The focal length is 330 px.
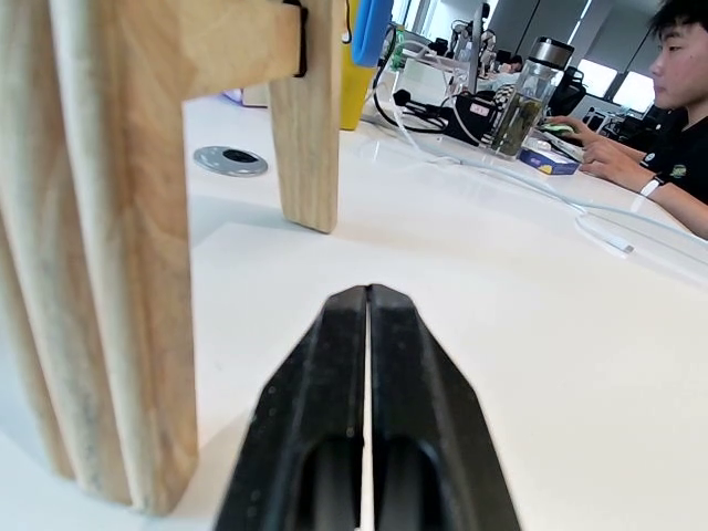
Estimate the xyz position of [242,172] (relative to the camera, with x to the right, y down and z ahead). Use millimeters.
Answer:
(-94, -88, 270)

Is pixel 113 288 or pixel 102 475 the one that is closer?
pixel 113 288

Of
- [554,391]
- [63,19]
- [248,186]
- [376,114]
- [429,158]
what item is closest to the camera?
[63,19]

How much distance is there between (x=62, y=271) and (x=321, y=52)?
0.159 metres

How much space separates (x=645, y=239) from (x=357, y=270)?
1.452 feet

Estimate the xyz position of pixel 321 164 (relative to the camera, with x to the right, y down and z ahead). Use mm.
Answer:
(-23, -71, 202)

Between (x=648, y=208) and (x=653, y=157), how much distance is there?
29.5 centimetres

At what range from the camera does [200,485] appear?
0.323 feet

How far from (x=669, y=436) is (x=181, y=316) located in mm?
225

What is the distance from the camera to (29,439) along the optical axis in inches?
3.73

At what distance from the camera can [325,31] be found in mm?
163

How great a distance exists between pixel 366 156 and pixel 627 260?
309 mm

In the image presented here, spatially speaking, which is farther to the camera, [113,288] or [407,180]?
[407,180]

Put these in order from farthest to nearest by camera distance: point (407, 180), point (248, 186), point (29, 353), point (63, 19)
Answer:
point (407, 180) > point (248, 186) > point (29, 353) > point (63, 19)

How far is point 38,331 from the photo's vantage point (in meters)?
0.068

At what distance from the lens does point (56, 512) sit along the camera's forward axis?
0.276 ft

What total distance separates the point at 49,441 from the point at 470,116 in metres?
0.697

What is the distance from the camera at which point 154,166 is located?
0.061 metres

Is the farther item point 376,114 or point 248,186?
point 376,114

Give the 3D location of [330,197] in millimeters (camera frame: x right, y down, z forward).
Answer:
(-19, -54, 214)

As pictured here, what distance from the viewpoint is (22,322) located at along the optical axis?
0.070 meters

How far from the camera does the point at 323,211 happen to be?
8.68 inches

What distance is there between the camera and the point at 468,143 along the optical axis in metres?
0.645
